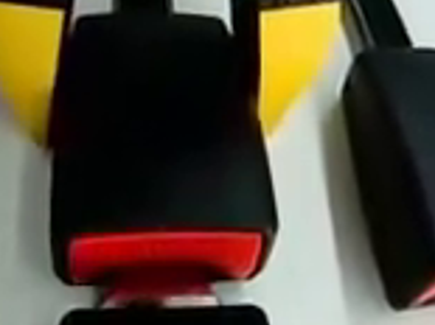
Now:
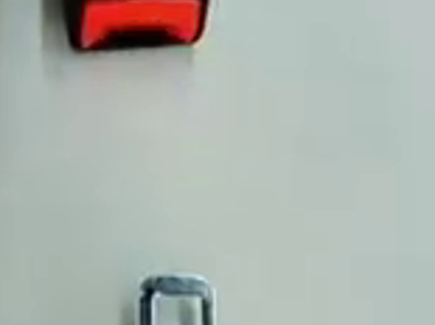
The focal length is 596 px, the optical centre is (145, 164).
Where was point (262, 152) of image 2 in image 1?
out of view
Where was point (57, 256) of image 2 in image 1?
out of view
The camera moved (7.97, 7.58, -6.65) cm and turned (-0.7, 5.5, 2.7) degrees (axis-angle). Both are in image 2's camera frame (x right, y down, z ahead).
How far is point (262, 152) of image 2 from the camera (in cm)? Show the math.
In image 1: out of view, so can't triangulate
Estimated depth ≈ 20.7 cm
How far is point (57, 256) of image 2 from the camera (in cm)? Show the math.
In image 1: out of view, so can't triangulate
Estimated depth ≈ 17.9 cm
